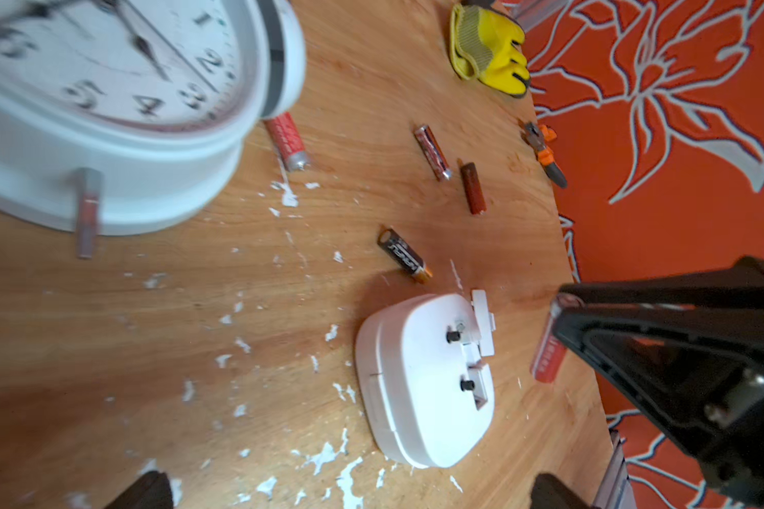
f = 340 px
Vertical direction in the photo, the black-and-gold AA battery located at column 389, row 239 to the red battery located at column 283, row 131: up.
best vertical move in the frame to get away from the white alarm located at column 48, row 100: down
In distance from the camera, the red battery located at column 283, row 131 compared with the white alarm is farther.
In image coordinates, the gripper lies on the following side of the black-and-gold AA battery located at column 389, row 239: left.
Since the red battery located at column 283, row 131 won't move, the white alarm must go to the right in the image to meet it.
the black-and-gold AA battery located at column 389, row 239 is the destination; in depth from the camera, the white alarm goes farther
